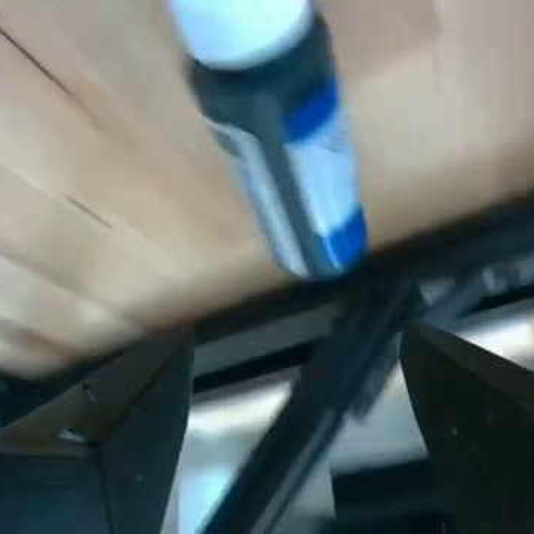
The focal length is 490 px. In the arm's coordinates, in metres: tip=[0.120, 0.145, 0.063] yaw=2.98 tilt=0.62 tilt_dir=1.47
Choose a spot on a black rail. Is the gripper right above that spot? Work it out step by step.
Black rail: pixel (503, 223)
Going straight down, the gripper lands at: (296, 214)
Gap right in the image ~ 0.083 m
Gap up in the image ~ -0.041 m
Image right, in the arm's axes = (cos(yaw), sin(yaw)) = (cos(2.98), sin(2.98)) = (-0.987, 0.161)
Image up, in the arm's axes = (-sin(yaw), cos(yaw)) = (-0.161, -0.987)
Move = gap right * image right + gap up * image up = 0.083 * (-0.987, 0.161) + (-0.041) * (-0.161, -0.987) = (-0.075, 0.054) m
Target = tip + move = (0.120, 0.145) + (-0.075, 0.054) = (0.045, 0.199) m
Length of the move = sqrt((-0.075)**2 + 0.054**2) = 0.092 m
Lined up (within 0.02 m)? 0.092 >= 0.02, so no
